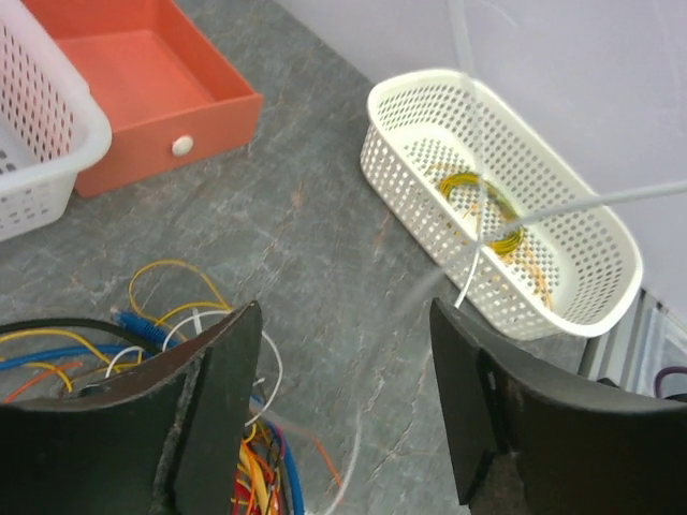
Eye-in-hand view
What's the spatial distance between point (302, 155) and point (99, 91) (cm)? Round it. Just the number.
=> 22
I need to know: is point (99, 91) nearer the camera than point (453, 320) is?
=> No.
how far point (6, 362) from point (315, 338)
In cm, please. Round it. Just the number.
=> 22
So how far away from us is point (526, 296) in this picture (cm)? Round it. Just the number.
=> 38
